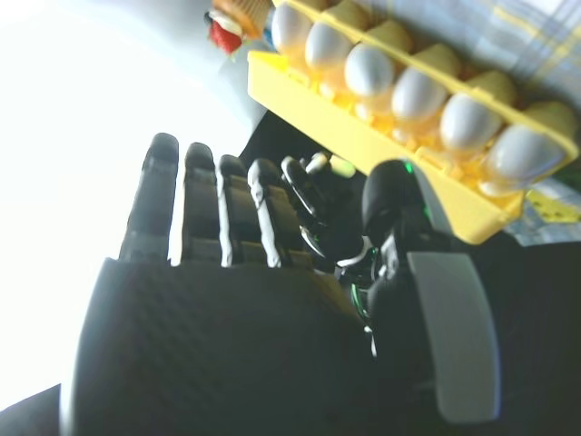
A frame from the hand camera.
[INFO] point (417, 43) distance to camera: 9.7 inches
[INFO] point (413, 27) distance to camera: 9.2 inches
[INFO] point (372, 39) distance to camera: 8.6 inches
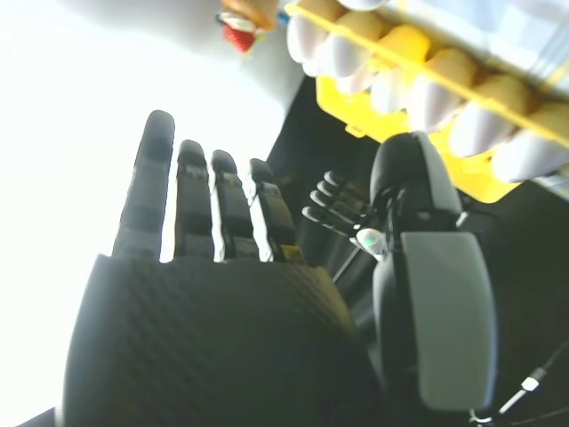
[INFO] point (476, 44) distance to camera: 8.0 inches
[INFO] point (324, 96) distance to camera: 16.8 inches
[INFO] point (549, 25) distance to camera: 5.9 inches
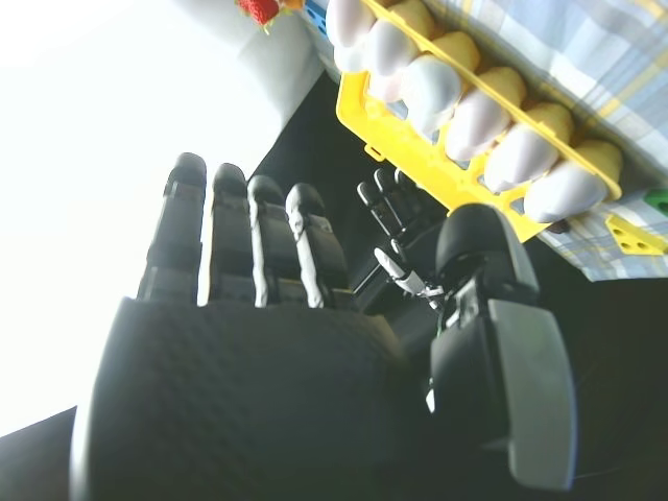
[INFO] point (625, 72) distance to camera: 7.6 inches
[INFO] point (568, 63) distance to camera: 8.6 inches
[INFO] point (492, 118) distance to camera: 10.3 inches
